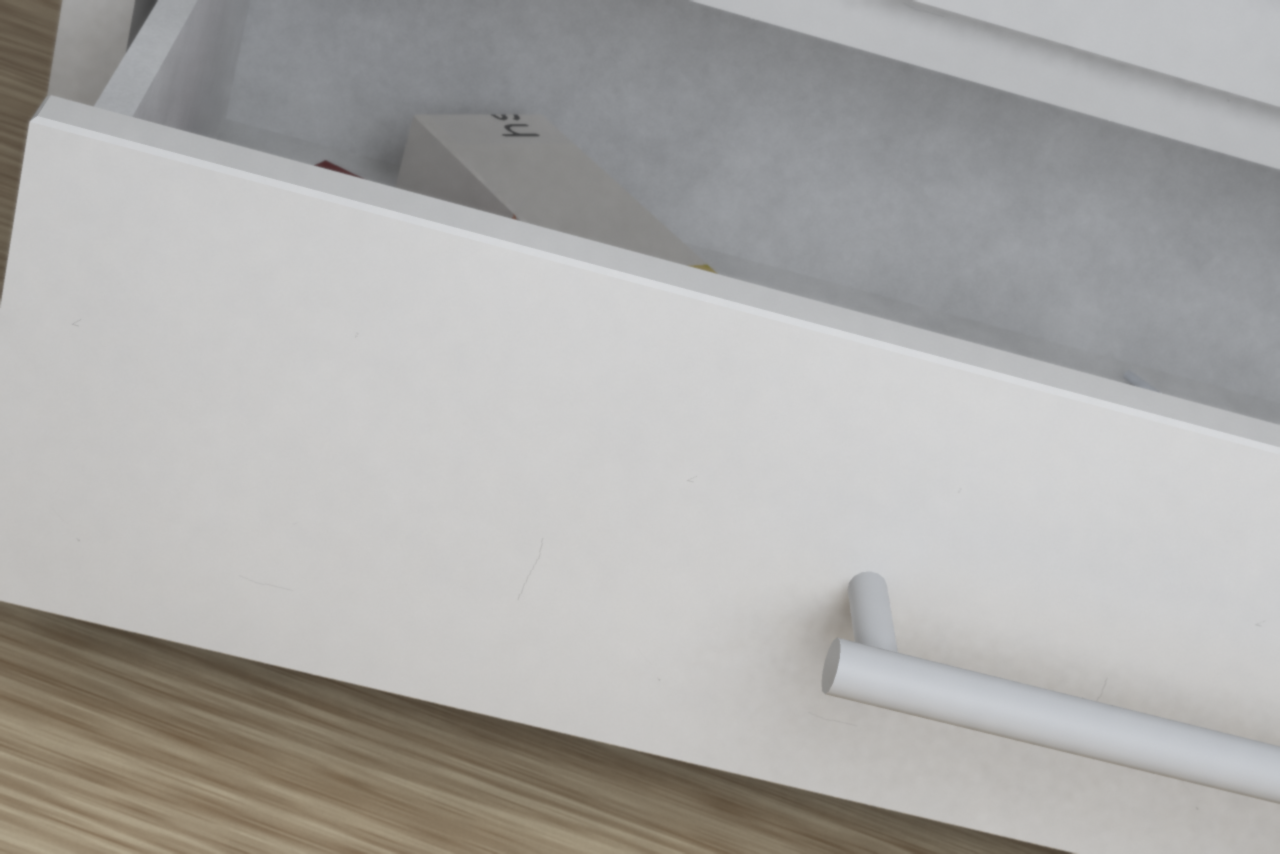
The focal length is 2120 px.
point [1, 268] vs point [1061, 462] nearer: point [1061, 462]
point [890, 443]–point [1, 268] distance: 28 centimetres
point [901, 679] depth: 40 centimetres
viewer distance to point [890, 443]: 41 centimetres
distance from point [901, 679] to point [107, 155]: 18 centimetres
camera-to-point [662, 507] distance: 42 centimetres
